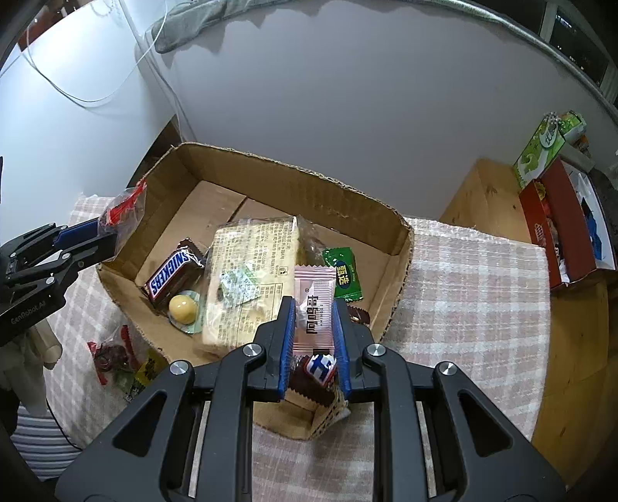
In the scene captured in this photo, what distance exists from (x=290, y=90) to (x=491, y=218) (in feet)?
1.989

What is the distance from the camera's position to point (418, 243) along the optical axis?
21.1 centimetres

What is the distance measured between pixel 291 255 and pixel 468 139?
2.085ft

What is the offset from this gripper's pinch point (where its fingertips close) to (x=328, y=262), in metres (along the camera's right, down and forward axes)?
(0.015, -0.021, 0.067)

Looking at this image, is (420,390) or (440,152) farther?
(440,152)

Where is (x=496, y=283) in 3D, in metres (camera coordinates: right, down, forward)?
(0.188, 0.039, 0.184)

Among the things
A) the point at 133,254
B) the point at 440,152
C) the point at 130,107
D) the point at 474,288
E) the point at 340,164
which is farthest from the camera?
the point at 340,164

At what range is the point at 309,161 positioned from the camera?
73.8cm

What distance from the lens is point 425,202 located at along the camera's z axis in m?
0.808

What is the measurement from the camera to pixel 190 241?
0.218 meters

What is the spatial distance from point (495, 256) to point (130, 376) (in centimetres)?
40.8

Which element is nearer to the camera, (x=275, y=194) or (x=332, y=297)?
(x=332, y=297)

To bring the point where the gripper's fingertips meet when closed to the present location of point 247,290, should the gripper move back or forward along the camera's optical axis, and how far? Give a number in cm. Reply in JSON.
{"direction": "forward", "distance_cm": 3.9}

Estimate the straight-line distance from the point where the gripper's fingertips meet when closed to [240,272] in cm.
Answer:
7.3

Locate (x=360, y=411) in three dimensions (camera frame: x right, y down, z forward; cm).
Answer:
(4.1, 13.7, 15.7)

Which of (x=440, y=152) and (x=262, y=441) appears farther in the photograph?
(x=440, y=152)

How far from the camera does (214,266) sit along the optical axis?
185 millimetres

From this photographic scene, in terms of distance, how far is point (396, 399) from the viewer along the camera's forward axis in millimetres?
53

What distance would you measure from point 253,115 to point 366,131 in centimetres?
31.9

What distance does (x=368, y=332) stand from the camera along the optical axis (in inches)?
3.59

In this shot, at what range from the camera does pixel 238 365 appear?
0.068 metres

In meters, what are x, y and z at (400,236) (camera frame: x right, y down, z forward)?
(0.069, -0.006, 0.174)

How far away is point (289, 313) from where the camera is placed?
0.104m

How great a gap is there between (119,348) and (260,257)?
202 mm

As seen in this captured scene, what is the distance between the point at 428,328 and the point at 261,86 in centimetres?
61.5

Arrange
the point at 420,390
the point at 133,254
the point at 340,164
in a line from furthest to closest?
1. the point at 340,164
2. the point at 133,254
3. the point at 420,390

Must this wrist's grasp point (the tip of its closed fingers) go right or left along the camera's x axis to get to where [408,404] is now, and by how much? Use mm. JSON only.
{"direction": "right", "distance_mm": 26}
